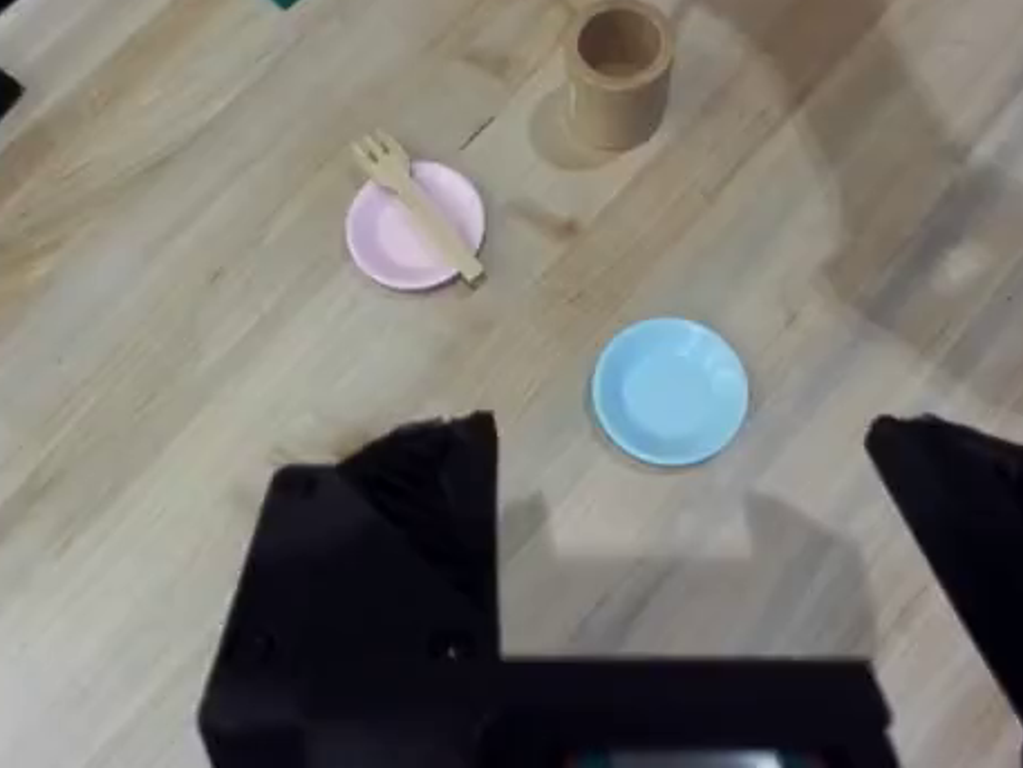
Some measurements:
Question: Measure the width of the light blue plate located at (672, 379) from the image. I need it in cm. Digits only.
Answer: 8.0

